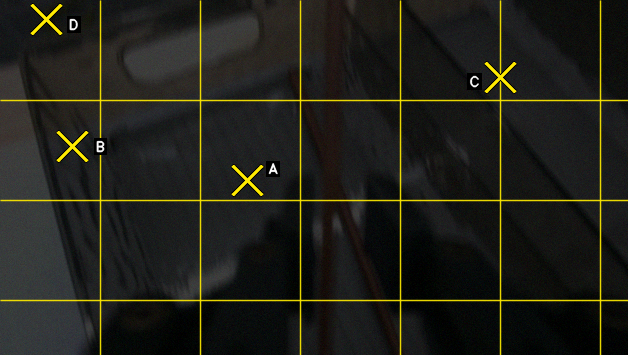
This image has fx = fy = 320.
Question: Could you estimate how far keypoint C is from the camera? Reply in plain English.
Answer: 10.4 inches.

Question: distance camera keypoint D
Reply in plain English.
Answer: Its depth is about 45.7 inches.

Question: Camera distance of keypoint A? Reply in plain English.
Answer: It's about 8.2 inches away.

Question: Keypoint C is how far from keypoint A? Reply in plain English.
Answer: About 8.7 inches apart.

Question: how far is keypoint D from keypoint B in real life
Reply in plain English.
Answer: Around 56.6 inches.

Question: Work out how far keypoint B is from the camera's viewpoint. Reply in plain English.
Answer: Looks like 6.0 inches.

